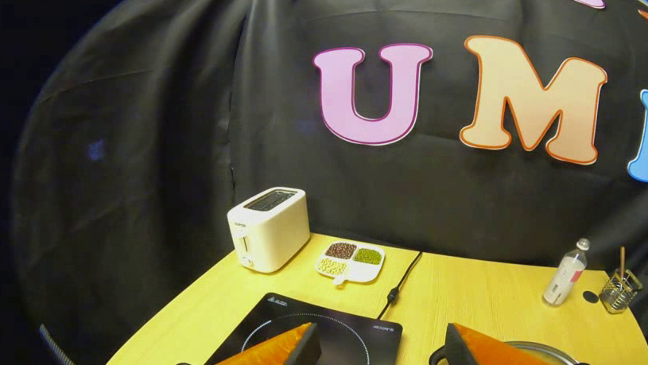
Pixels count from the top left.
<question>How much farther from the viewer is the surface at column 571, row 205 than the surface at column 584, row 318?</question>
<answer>approximately 5.7 inches</answer>
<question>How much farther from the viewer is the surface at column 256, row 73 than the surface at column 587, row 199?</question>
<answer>approximately 14.0 inches</answer>
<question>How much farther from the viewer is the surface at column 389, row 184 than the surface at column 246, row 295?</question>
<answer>approximately 5.0 inches</answer>
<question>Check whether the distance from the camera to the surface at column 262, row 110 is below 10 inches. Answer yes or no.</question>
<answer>no</answer>
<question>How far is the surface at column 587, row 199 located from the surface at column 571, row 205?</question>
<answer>approximately 2.0 inches</answer>
